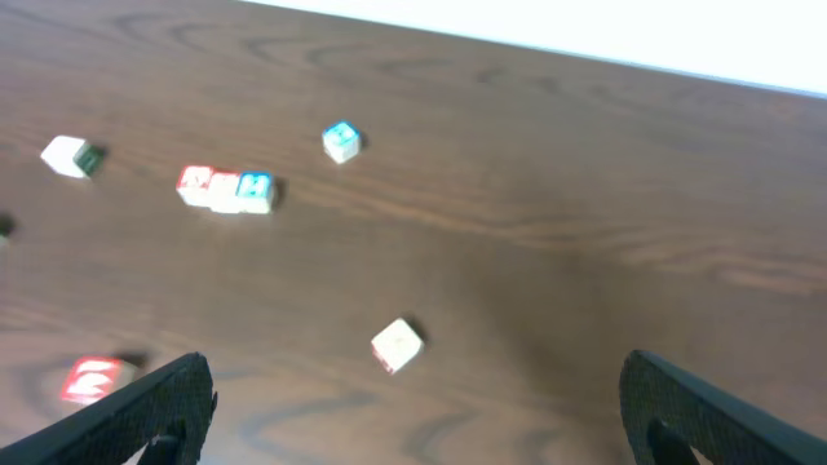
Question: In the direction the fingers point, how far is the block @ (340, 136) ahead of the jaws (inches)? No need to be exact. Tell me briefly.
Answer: Close to 16 in.

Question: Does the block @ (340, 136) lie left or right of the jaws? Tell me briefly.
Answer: Going by the photo, left.

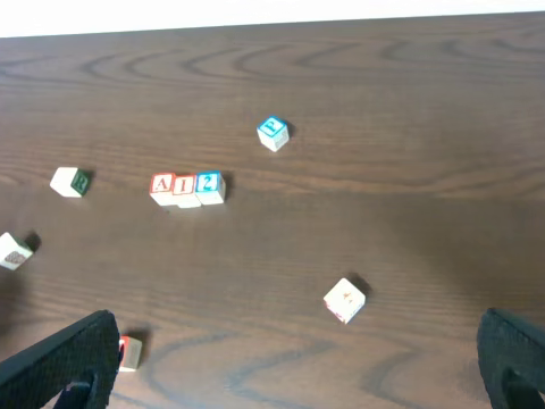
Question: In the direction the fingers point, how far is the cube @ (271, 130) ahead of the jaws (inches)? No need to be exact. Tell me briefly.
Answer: Close to 16 in.

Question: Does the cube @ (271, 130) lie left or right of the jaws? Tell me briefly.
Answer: Going by the photo, left.

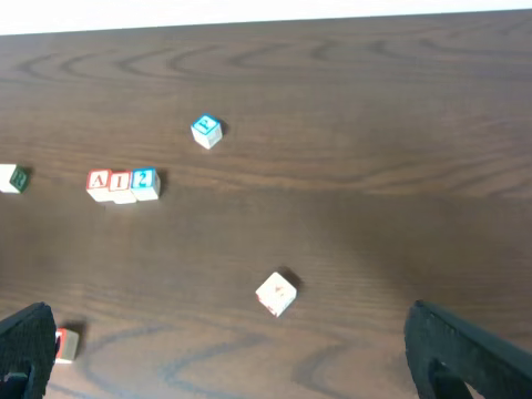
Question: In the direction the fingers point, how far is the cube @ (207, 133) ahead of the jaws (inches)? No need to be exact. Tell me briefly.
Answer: Close to 16 in.

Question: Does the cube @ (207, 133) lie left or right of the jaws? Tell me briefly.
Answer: Going by the photo, left.

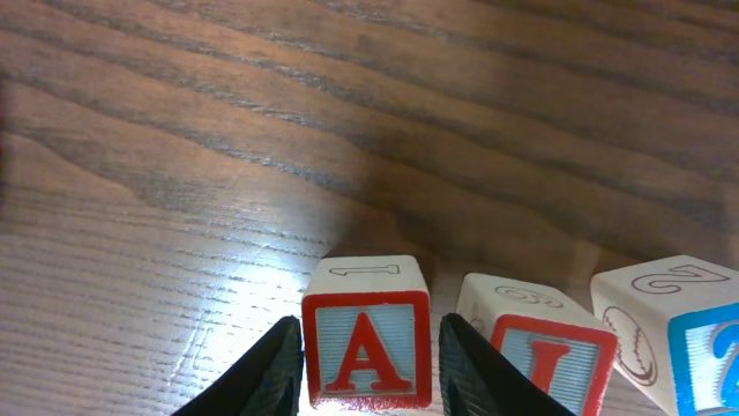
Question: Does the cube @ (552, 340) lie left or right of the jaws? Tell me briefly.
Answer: Going by the photo, right.

